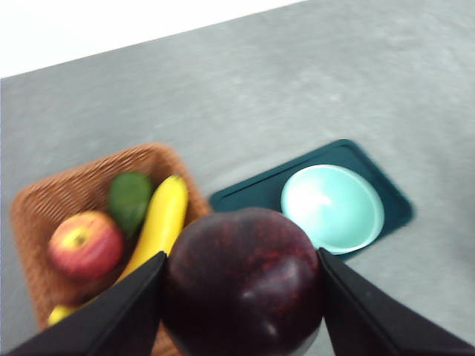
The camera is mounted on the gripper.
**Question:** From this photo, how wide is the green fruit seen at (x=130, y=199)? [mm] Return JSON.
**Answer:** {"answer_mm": 47}

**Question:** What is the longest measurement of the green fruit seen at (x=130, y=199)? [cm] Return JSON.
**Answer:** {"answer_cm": 6.9}

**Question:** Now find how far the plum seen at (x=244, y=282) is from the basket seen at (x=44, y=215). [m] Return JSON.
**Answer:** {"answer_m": 0.377}

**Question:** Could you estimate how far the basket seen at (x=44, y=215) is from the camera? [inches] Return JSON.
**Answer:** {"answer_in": 15.6}

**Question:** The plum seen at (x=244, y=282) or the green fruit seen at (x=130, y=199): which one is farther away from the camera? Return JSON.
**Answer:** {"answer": "green fruit"}

